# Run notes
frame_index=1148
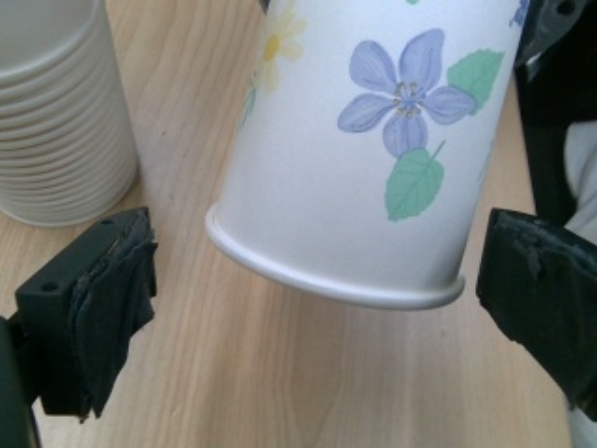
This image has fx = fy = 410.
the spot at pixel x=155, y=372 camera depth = 17 cm
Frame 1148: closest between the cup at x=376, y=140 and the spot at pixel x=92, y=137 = the cup at x=376, y=140
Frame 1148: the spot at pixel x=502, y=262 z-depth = 9 cm
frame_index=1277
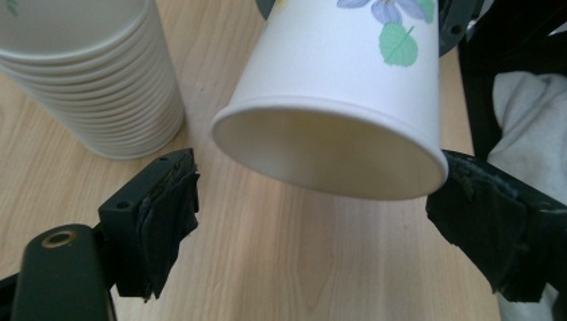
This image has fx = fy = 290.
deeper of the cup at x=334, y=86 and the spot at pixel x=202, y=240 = the spot at pixel x=202, y=240
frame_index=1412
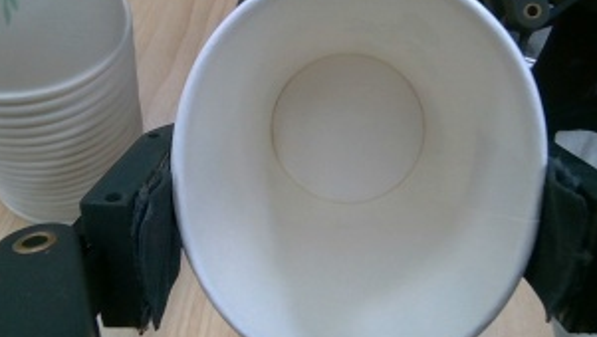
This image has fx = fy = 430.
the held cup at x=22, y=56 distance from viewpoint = 12 cm
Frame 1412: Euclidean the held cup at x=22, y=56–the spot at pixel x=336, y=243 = 10 cm
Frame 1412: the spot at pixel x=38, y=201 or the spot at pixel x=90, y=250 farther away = the spot at pixel x=38, y=201
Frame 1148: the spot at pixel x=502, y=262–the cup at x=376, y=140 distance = 4 cm
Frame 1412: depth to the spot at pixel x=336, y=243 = 11 cm
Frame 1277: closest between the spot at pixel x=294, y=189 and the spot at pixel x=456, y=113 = the spot at pixel x=294, y=189
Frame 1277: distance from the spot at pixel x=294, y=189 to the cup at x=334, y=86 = 14 cm
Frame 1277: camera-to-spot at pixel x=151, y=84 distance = 15 cm
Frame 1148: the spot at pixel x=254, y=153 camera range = 9 cm
